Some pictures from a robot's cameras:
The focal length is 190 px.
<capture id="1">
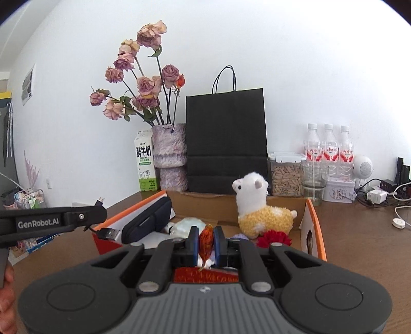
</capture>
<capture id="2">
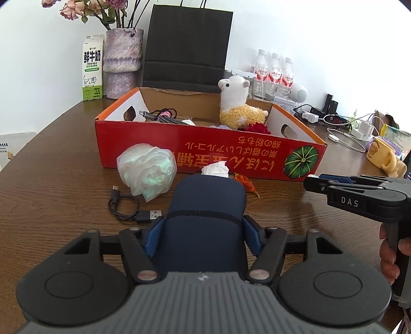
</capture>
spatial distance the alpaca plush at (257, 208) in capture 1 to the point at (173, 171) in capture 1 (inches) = 15.5
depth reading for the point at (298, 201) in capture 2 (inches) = 9.5
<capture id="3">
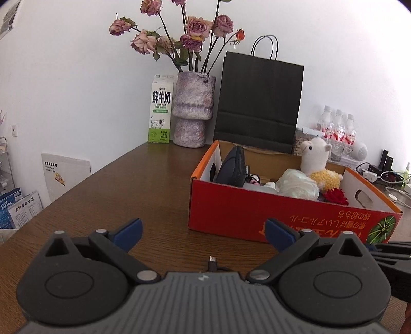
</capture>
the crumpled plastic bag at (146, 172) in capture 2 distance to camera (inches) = 7.2
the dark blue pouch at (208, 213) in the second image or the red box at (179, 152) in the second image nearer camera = dark blue pouch
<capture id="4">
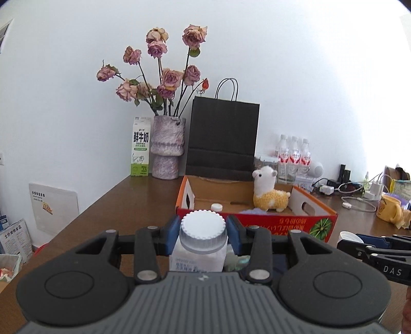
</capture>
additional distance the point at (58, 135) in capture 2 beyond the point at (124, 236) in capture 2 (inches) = 8.9
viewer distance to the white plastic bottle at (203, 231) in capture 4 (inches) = 5.2
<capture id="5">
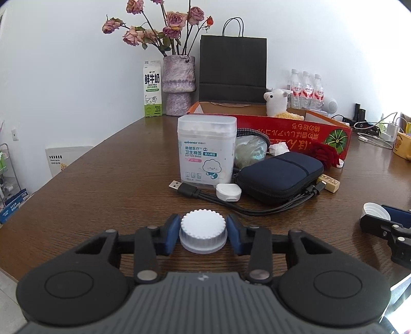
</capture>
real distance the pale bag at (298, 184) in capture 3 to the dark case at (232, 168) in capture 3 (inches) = 3.7
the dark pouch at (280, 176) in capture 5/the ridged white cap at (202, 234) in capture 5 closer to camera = ridged white cap
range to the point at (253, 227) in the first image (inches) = 13.1
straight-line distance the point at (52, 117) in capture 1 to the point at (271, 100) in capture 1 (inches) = 56.2
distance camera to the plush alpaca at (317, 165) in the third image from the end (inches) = 13.3
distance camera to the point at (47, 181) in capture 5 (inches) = 40.2
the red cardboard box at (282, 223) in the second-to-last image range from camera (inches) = 12.5
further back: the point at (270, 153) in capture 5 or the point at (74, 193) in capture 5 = point at (270, 153) in capture 5
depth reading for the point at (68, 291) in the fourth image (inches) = 1.6
